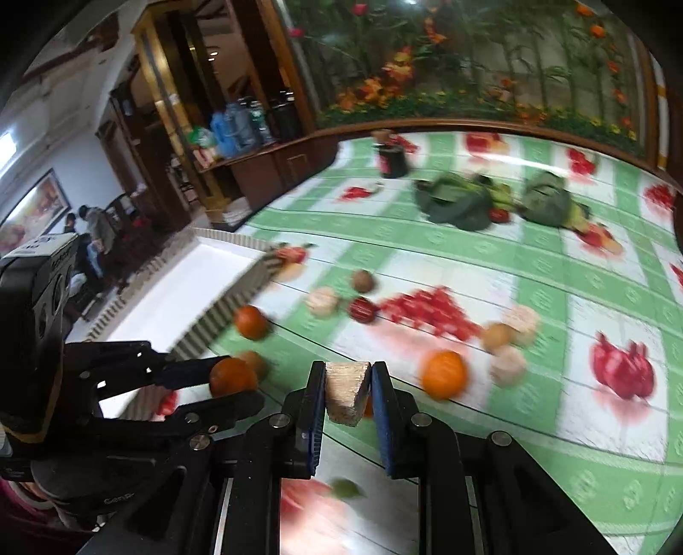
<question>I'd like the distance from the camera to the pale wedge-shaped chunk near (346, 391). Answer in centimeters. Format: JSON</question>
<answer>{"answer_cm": 10.1}</answer>
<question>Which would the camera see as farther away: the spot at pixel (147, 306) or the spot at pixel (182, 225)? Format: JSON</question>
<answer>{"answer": "spot at pixel (182, 225)"}</answer>
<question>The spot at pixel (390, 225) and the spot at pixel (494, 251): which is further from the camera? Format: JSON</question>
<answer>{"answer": "spot at pixel (390, 225)"}</answer>
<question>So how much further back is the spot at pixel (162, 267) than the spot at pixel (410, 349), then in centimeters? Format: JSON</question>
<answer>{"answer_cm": 16.8}</answer>
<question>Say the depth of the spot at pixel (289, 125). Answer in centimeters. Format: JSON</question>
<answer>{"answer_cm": 118.5}</answer>
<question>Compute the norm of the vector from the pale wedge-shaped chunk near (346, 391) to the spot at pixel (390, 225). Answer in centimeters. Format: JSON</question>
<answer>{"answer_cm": 26.5}</answer>
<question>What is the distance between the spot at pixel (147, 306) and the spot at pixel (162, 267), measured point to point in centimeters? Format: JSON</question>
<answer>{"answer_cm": 7.4}</answer>
